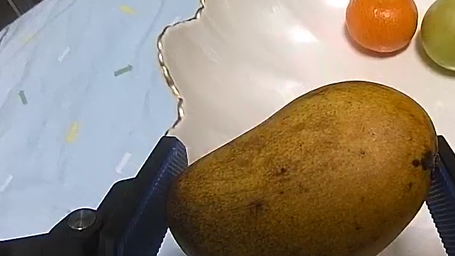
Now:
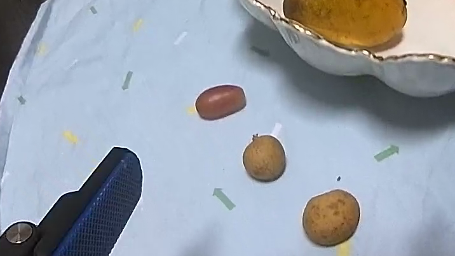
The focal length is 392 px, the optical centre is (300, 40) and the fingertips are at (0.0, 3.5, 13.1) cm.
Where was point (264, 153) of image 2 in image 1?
out of view
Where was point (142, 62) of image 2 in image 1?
[82, 193]
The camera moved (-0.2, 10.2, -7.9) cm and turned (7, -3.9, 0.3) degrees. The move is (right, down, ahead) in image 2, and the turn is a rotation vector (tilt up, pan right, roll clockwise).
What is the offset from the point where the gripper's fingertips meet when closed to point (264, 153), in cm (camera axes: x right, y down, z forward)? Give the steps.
Same point in image 1: out of view, so can't triangulate
Depth by eye ≈ 19.1 cm
Right of the camera ≈ -1.8 cm
Down from the camera ≈ 5.7 cm
Offset = (right, down, depth) - fingertips = (-1.8, 5.7, 19.1) - (0.0, 3.5, 13.1) = (-1.8, 2.2, 6.0) cm
Between the fingers? no
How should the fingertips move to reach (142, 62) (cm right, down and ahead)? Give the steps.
Same point in image 1: (82, 193)
Lens distortion: too large to triangulate
Depth by eye ≈ 27.4 cm
Right of the camera ≈ -11.7 cm
Down from the camera ≈ 1.6 cm
Offset = (right, down, depth) - fingertips = (-11.7, 1.6, 27.4) - (0.0, 3.5, 13.1) = (-11.7, -1.9, 14.3) cm
Between the fingers? no
